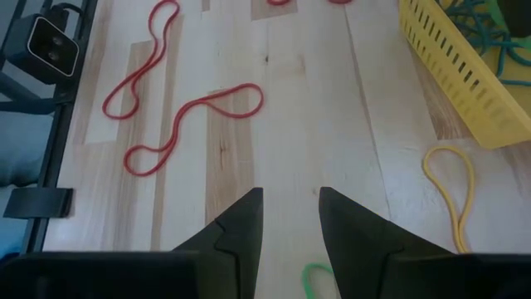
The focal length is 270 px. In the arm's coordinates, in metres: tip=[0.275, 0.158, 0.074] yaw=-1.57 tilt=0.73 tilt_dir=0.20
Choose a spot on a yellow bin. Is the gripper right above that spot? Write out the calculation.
Yellow bin: pixel (493, 105)
Spot straight below the gripper: (304, 221)
Gap right in the picture ≈ 0.111 m
Gap up in the picture ≈ 0.057 m
Picture right, in the arm's axes = (cos(yaw), sin(yaw)) = (cos(-1.57), sin(-1.57)) = (0.001, -1.000)
Picture up, in the arm's axes = (-sin(yaw), cos(yaw)) = (1.000, 0.001)
Move = gap right * picture right + gap up * picture up = 0.111 * (0.001, -1.000) + 0.057 * (1.000, 0.001) = (0.057, -0.111) m
Goal = tip + move = (0.275, 0.158) + (0.057, -0.111) = (0.332, 0.047) m
Length of the move = sqrt(0.057^2 + (-0.111)^2) = 0.125 m
Lined up (within 0.02 m)? 0.125 >= 0.02, so no
